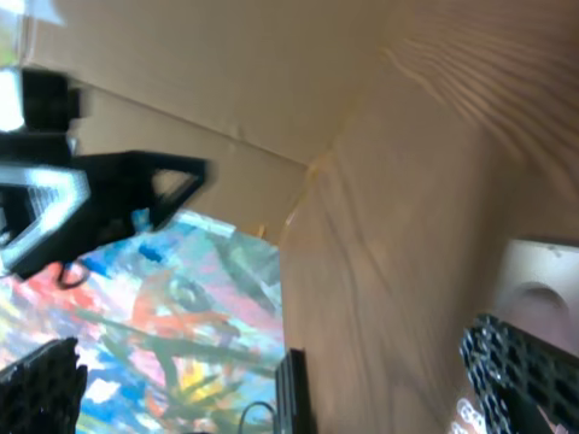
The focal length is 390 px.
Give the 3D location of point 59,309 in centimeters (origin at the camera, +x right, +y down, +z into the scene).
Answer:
(-63.4, 25.5, 102.7)

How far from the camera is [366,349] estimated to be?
0.44 m

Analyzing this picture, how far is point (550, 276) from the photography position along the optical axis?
0.890ft

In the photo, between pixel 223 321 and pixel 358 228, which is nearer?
pixel 358 228

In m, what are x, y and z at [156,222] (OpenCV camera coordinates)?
(-0.101, 0.004, 0.289)

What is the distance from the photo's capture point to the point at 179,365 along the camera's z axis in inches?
46.46

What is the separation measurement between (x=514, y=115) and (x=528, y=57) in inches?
2.15

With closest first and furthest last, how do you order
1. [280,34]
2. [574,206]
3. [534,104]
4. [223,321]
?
1. [574,206]
2. [534,104]
3. [280,34]
4. [223,321]

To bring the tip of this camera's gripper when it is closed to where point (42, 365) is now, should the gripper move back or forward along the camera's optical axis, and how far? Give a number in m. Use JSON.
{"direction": "back", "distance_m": 0.017}

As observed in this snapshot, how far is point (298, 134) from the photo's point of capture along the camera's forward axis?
78.0 centimetres

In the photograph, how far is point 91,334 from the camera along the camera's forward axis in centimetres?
108.4

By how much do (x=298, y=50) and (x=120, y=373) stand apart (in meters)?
1.08

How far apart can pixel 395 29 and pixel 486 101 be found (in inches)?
13.42

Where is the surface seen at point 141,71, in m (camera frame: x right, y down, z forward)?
(-0.274, -0.270, 0.701)

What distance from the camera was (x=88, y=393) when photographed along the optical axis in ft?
4.04

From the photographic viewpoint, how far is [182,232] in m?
0.92

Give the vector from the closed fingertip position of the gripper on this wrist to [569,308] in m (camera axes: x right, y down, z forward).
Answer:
(0.180, 0.022, 0.159)

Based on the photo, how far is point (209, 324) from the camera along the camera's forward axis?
3.564 feet

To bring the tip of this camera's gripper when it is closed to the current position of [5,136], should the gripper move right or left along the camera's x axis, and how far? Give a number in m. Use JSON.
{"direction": "left", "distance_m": 0.179}

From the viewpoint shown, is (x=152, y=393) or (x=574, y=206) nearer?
(x=574, y=206)

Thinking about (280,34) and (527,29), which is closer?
(527,29)

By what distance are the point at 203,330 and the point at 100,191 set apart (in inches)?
35.39

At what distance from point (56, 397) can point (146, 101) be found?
73.5cm

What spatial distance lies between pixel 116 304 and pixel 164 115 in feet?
1.86

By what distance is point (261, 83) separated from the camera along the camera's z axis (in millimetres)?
723

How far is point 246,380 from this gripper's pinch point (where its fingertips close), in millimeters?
1239

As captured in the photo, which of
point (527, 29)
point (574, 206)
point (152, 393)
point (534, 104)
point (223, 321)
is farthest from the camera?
point (152, 393)
